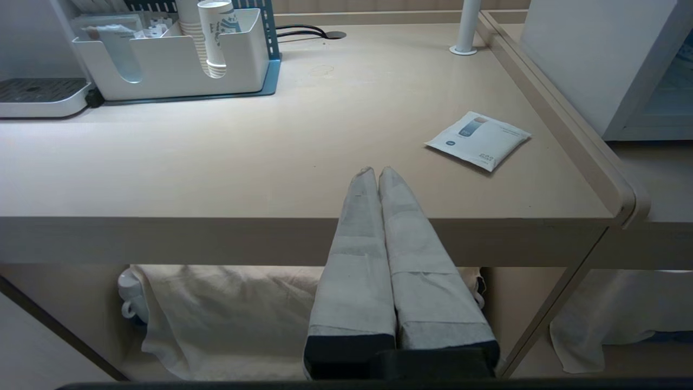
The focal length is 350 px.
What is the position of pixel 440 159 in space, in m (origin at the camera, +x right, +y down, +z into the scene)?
(0.125, -0.057, 0.482)

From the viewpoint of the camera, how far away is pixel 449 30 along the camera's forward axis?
0.864m

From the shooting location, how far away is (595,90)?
0.487 meters

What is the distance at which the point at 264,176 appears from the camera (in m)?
0.465

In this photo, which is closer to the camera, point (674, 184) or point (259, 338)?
point (674, 184)

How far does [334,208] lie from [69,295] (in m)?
0.594

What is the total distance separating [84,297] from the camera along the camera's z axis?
0.696 meters

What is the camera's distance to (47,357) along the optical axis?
0.693 metres

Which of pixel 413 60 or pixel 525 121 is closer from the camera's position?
pixel 525 121

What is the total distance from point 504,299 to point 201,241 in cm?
56.1

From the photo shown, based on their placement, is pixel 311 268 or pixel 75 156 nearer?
pixel 75 156

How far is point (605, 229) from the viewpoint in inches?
16.47

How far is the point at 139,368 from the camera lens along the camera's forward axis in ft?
2.626

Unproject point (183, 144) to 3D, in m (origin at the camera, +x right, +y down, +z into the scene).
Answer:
(-0.243, -0.085, 0.527)

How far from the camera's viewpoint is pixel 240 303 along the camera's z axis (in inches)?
29.68

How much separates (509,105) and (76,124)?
708 mm

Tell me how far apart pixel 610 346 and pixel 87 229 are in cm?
100.8

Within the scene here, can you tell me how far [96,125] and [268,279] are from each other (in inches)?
16.02

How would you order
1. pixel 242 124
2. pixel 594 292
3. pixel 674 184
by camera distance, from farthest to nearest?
pixel 594 292 > pixel 242 124 > pixel 674 184

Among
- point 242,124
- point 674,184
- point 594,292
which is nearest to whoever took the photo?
point 674,184

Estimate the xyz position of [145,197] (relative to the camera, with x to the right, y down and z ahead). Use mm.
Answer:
(-252, -5, 444)

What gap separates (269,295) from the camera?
0.741 metres

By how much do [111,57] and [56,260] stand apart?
328 millimetres
